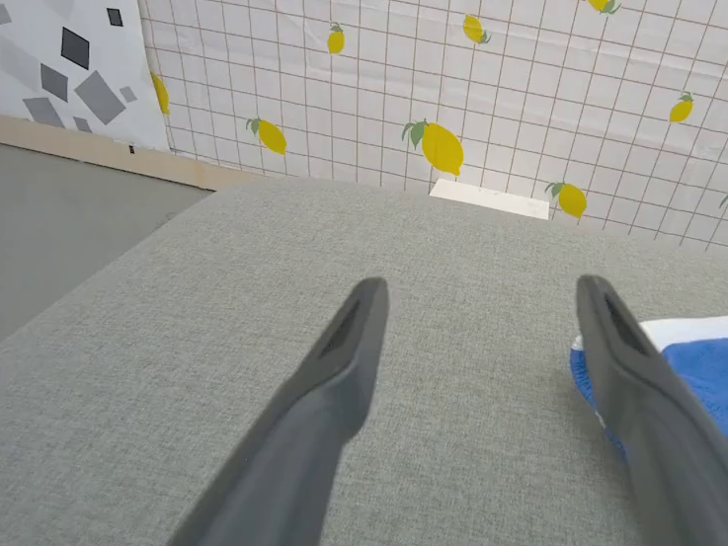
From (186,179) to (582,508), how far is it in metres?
1.10

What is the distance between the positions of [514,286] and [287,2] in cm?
73.7

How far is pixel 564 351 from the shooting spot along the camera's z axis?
0.801 ft

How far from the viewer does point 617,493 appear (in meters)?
0.18

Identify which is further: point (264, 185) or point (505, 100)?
point (505, 100)

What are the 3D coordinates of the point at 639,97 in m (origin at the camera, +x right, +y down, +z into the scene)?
(0.441, -0.287, 0.698)

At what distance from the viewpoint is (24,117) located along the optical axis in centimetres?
119.7

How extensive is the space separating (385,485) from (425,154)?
771 millimetres

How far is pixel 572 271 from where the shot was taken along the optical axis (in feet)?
1.01

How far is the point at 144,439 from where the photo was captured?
221 millimetres

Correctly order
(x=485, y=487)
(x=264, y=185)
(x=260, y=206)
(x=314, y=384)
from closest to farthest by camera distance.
1. (x=314, y=384)
2. (x=485, y=487)
3. (x=260, y=206)
4. (x=264, y=185)

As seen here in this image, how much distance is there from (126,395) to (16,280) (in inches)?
31.68

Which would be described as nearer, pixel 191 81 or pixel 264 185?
pixel 264 185

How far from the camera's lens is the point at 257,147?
1015mm

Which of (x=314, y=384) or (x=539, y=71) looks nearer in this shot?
(x=314, y=384)

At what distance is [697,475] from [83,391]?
25.8cm

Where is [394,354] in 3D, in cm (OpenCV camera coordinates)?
(1.6, 4.2, 25.0)

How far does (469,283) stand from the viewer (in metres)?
0.30

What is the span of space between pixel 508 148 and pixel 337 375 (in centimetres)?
82.4

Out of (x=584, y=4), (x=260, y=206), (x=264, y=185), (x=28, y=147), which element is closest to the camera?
(x=260, y=206)

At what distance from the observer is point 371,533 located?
179 mm

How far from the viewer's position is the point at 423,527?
7.07 inches

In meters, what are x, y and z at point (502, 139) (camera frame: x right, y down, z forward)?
(0.244, -0.240, 0.821)
